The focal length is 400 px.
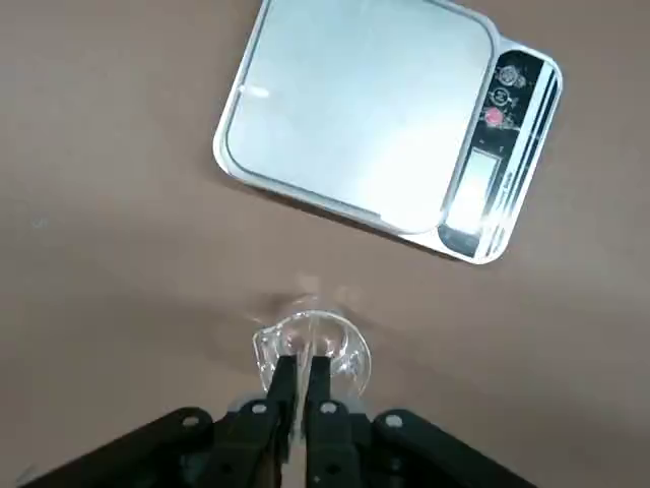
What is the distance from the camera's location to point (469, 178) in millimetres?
259

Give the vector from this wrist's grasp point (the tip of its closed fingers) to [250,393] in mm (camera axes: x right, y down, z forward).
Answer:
(-46, 52, 122)

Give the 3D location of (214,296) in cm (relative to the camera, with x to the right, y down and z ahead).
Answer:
(-7.8, 3.2, 27.4)

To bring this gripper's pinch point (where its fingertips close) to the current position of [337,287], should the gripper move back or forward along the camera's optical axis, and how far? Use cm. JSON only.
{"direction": "forward", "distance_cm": 12.2}

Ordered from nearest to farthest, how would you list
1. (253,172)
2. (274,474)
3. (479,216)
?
(274,474), (253,172), (479,216)

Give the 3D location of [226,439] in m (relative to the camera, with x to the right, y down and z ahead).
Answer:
(-0.023, 0.044, 0.092)

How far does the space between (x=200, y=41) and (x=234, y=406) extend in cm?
25.3

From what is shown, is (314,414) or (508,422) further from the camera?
(508,422)

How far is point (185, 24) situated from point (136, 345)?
221 mm

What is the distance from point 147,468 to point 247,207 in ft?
0.652

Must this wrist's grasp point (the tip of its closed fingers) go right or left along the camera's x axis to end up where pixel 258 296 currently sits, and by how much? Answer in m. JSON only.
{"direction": "left", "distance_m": 0.039}

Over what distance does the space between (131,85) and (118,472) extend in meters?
0.255

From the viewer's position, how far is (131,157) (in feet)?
0.873

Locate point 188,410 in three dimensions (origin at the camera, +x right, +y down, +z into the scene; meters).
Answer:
(-0.038, 0.044, 0.107)

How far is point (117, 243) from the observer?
0.880ft

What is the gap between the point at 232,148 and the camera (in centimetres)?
23.6

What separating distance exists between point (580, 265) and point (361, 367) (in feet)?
0.583

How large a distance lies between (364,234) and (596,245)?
0.173 metres

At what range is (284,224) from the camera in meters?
0.274

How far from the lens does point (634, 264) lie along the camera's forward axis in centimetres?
29.0

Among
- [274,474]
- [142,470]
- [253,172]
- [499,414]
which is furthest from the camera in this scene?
[499,414]

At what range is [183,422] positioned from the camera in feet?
0.333

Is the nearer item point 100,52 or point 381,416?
point 381,416

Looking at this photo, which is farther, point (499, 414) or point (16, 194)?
point (499, 414)

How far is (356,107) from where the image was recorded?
239 millimetres

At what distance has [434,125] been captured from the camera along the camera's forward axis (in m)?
0.242

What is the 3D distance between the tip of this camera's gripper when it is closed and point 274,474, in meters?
0.048
